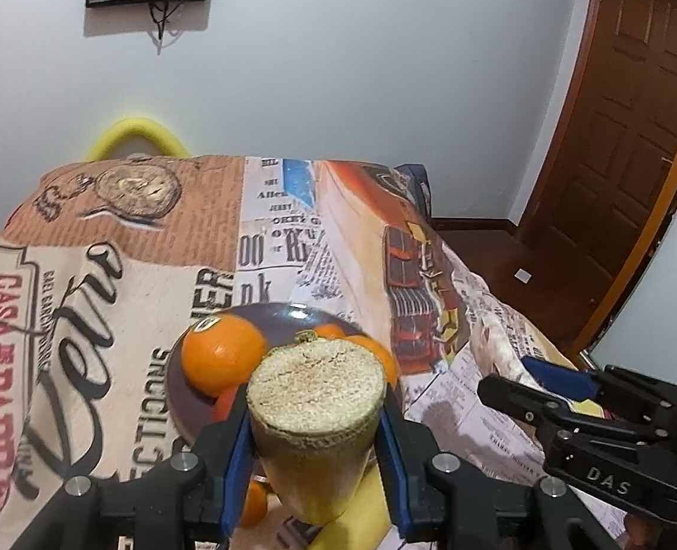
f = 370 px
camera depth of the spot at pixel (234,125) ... 119.3 cm
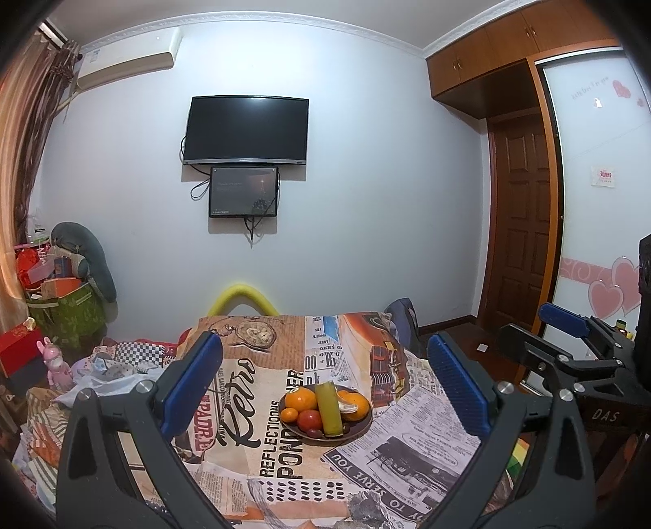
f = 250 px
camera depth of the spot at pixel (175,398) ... 6.8 cm
